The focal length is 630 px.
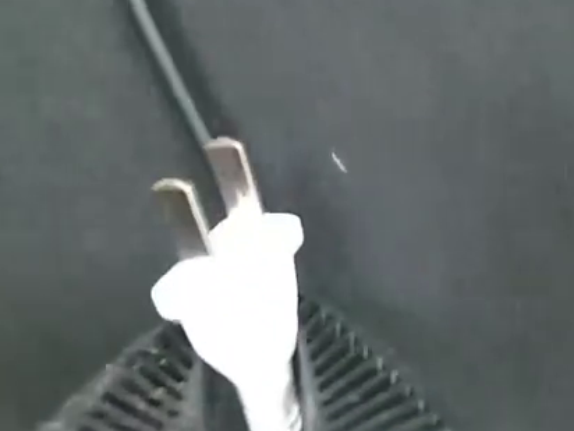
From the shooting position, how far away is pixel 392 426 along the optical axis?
9.1cm

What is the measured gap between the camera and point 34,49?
118 mm

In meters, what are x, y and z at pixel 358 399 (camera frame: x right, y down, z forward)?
(0.011, 0.029, 0.097)

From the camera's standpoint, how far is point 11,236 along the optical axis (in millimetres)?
128

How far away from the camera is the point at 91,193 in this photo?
12.7cm

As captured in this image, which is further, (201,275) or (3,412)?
(3,412)

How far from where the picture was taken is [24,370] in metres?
0.136

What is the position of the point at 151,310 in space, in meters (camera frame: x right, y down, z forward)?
(-0.029, 0.020, 0.134)

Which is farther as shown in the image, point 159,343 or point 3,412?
point 3,412

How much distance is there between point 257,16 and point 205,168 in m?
0.031

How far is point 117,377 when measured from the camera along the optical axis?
0.101 m

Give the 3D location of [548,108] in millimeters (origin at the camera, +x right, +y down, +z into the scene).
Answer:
(53, -22, 125)

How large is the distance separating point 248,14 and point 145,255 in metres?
0.052

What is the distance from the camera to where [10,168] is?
4.89 inches

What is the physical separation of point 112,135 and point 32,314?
4.2 centimetres

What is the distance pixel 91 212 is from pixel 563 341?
0.106 meters

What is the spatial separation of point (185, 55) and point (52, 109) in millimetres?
27

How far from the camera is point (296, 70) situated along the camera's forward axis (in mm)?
121

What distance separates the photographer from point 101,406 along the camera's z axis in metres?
0.095

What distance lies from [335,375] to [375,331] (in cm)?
3.8
